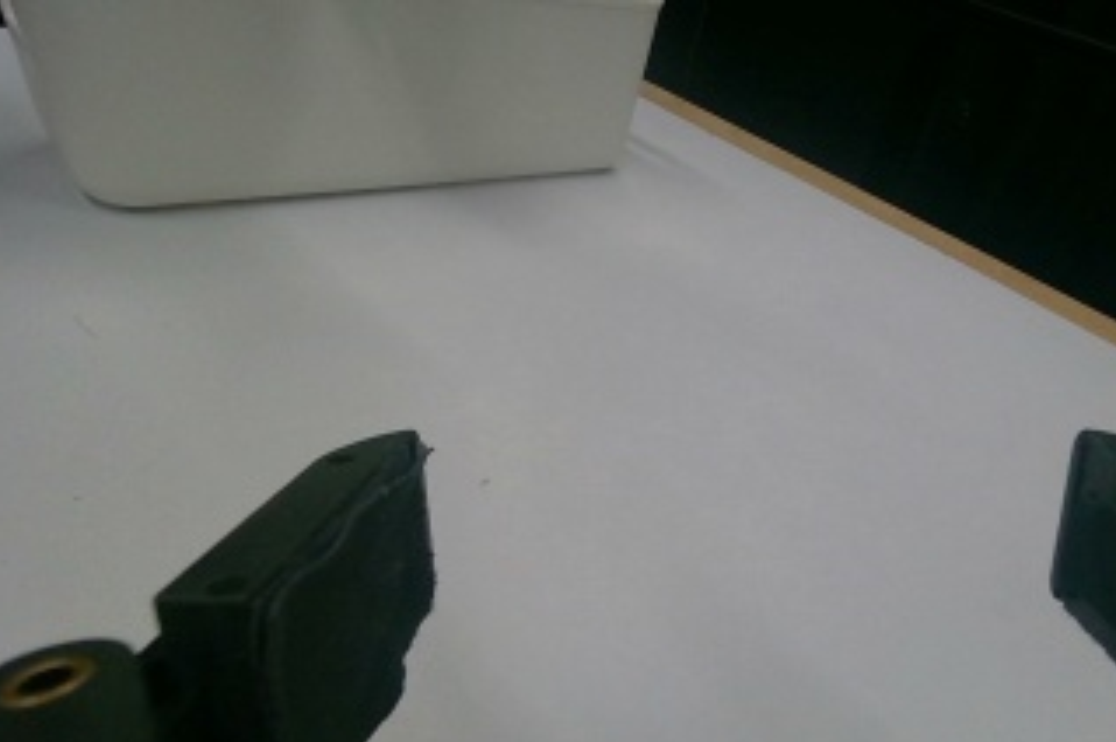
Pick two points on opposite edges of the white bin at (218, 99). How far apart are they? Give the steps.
Actual size ≈ 26.0 cm
Opposite edges: (36, 103), (631, 103)
Apparent size = 631 - 36 = 595 px
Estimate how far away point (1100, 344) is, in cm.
41.0
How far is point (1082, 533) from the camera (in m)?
0.09
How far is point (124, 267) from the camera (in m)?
0.27
